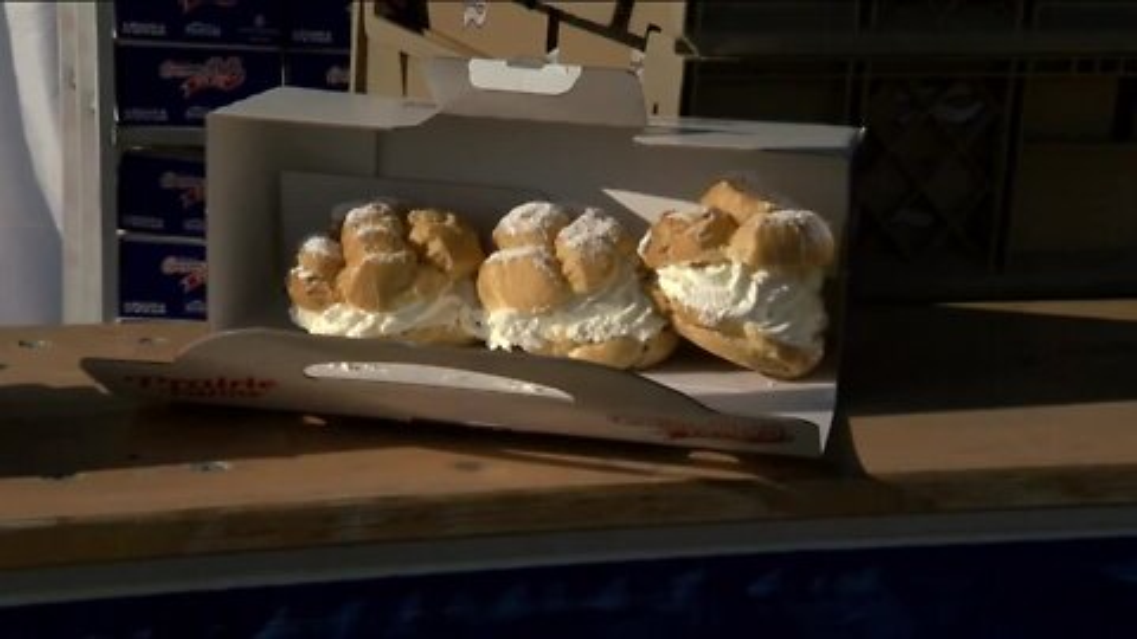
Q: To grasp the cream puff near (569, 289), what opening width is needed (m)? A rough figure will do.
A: 0.1
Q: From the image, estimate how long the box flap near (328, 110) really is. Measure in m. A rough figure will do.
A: 0.1
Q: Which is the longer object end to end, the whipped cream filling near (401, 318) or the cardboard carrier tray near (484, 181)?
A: cardboard carrier tray
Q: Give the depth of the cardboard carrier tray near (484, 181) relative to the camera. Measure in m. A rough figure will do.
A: 1.4
